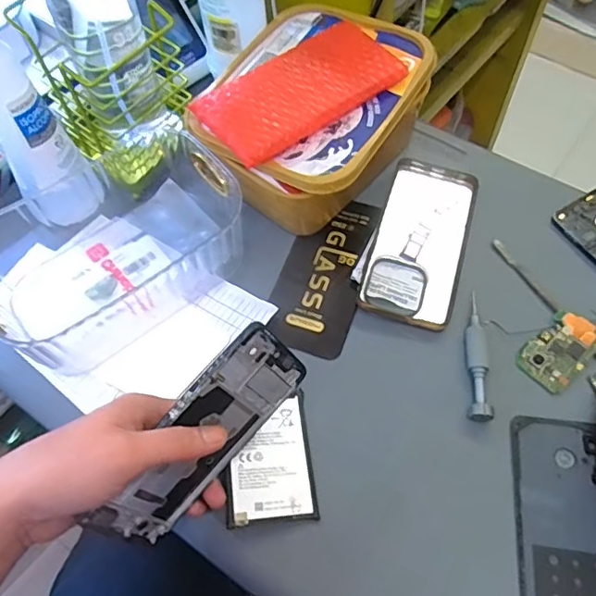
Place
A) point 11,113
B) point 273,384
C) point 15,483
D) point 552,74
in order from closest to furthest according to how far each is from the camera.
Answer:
1. point 15,483
2. point 273,384
3. point 11,113
4. point 552,74

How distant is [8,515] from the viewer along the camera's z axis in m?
0.291

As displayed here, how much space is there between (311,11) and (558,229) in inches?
12.33

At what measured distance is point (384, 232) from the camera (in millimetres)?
491

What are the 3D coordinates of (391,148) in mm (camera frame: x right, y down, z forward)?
(91, -145, 526)

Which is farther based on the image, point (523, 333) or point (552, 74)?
point (552, 74)

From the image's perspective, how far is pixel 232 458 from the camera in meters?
0.384

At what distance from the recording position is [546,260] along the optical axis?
0.475 meters

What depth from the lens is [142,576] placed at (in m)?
0.475

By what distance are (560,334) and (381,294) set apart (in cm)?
14.7

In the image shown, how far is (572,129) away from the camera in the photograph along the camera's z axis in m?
1.643

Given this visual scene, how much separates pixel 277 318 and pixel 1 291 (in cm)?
24.8

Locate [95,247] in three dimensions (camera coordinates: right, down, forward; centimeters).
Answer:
(-18.5, -4.6, 49.5)

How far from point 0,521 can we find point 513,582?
320 millimetres

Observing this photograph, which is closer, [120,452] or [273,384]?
[120,452]

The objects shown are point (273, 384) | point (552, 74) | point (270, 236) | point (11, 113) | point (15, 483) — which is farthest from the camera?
point (552, 74)

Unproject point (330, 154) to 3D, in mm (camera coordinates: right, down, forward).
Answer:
(27, -118, 443)

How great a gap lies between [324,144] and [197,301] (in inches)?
6.68

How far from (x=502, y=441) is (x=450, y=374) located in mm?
62

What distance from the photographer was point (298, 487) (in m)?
0.385

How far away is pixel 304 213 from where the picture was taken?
50.0 cm

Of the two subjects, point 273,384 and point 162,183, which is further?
point 162,183

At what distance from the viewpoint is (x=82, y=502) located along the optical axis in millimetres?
296
